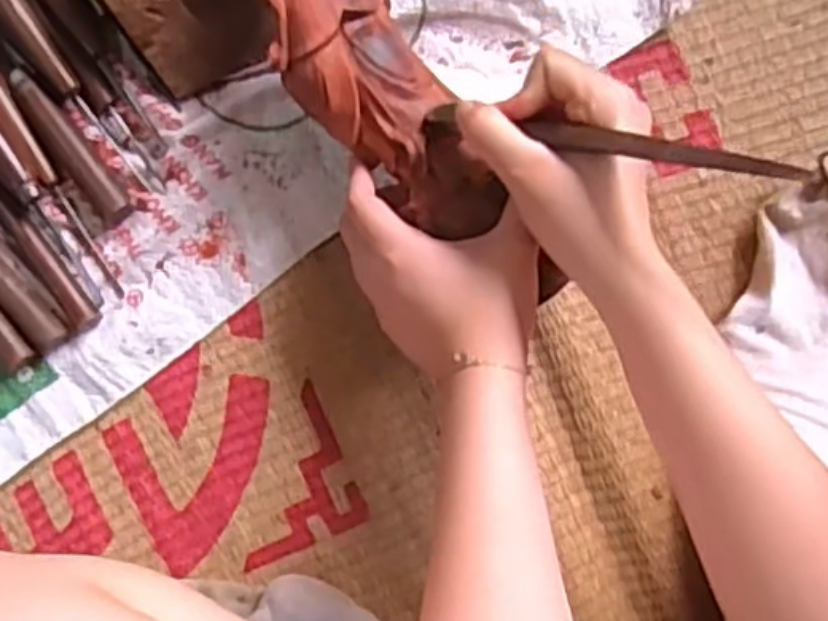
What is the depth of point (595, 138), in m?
0.401
